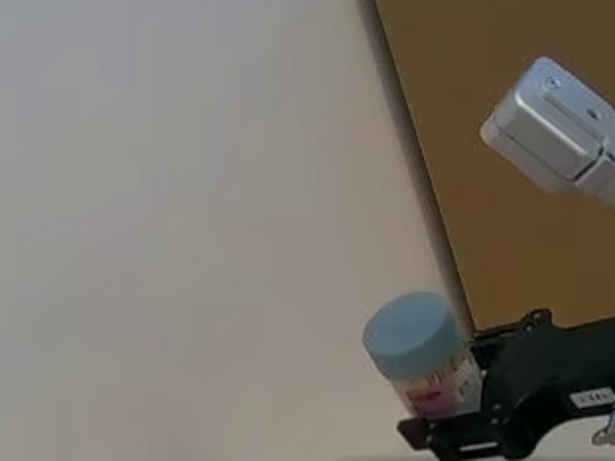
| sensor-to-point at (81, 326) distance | 496 mm. |
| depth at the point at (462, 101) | 853 mm. |
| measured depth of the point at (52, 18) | 526 mm. |
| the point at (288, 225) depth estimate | 695 mm. |
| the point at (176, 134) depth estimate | 602 mm. |
